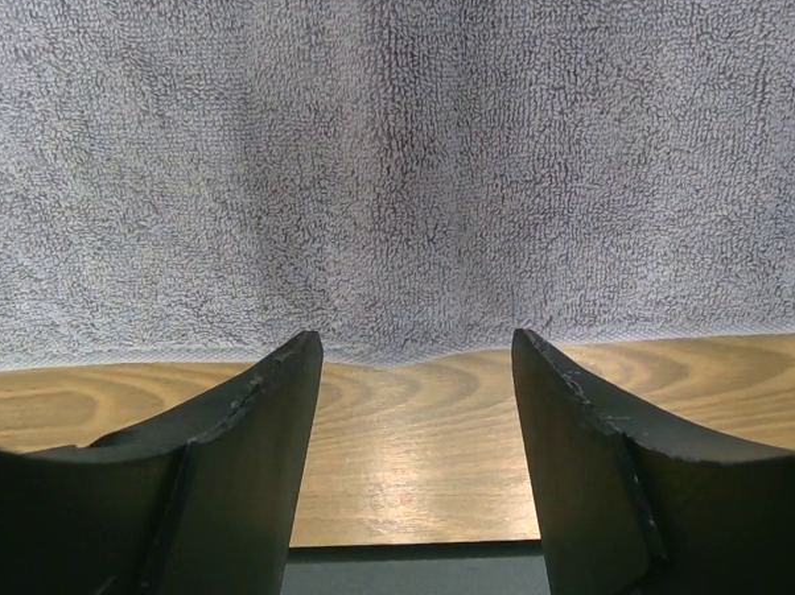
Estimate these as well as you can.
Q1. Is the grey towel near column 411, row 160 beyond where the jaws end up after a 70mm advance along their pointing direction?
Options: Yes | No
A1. No

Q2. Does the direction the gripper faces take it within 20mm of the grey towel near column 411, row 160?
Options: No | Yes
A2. No

